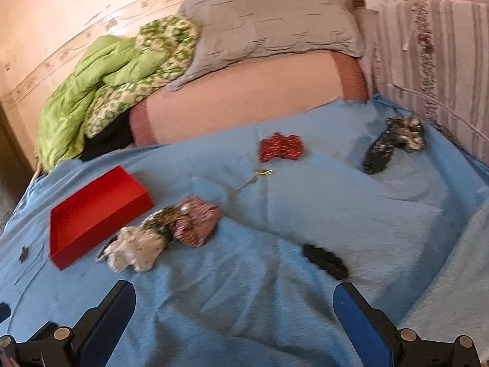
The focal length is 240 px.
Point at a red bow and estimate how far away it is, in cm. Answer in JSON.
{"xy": [282, 145], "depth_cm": 44.3}
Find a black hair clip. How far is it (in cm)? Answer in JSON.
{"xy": [324, 260], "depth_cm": 22.6}
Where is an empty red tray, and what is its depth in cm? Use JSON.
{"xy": [95, 210], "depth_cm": 49.6}
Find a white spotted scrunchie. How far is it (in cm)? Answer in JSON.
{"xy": [136, 249], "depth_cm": 30.3}
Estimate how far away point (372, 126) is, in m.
0.476
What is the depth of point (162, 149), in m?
0.695
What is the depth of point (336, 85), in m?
0.623
